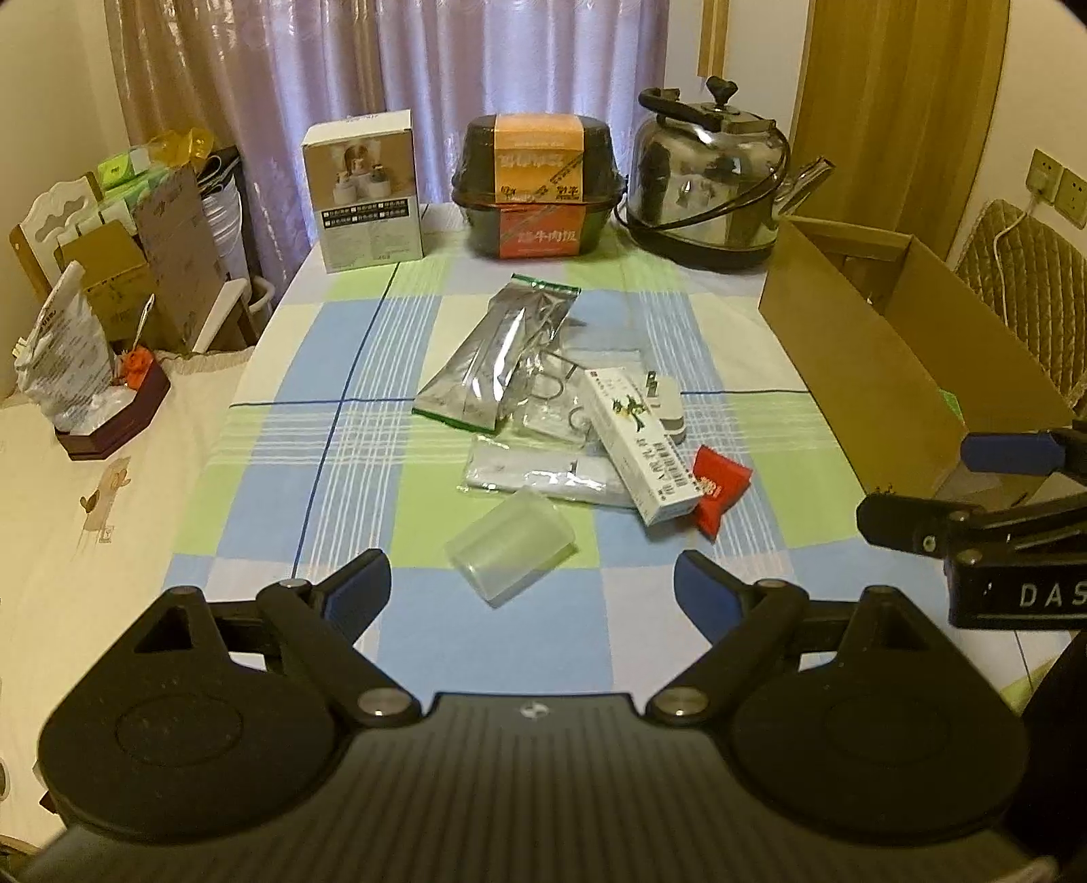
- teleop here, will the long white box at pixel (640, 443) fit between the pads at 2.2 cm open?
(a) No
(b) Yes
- (a)
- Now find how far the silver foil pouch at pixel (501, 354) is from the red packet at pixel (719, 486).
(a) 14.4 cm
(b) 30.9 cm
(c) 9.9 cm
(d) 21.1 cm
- (d)
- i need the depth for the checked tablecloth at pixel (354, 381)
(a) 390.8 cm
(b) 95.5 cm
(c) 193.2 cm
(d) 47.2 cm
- (d)
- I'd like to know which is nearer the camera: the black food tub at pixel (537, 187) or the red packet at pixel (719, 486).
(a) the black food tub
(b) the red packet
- (b)
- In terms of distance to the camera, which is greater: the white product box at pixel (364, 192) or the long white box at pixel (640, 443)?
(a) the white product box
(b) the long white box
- (a)
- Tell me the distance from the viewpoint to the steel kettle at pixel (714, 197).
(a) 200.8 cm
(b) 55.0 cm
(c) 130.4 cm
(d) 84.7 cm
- (b)
